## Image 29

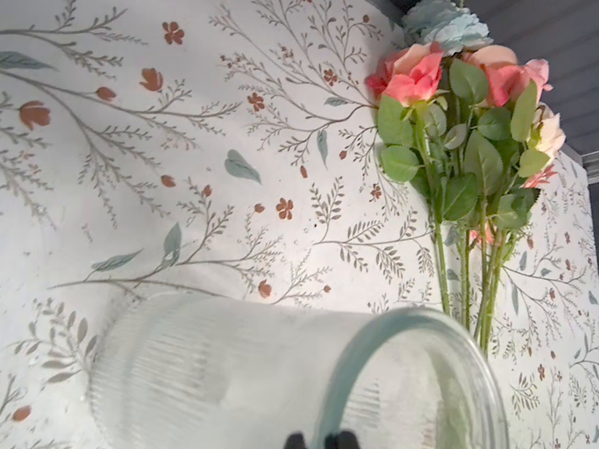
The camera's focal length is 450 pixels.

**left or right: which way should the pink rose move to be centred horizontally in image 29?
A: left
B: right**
A

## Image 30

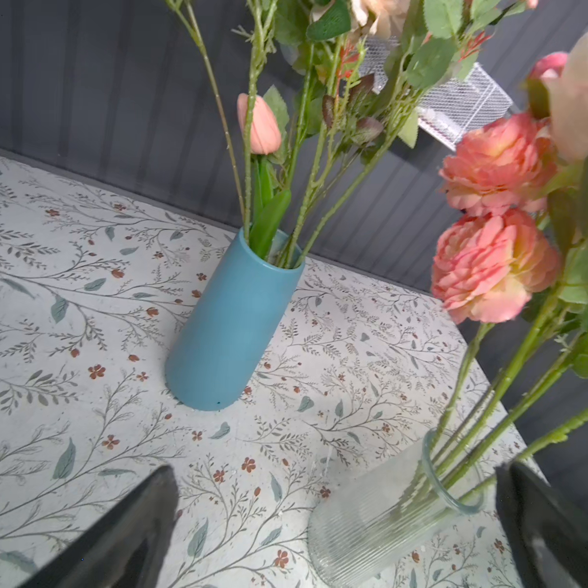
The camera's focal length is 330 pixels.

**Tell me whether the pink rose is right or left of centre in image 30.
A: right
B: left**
A

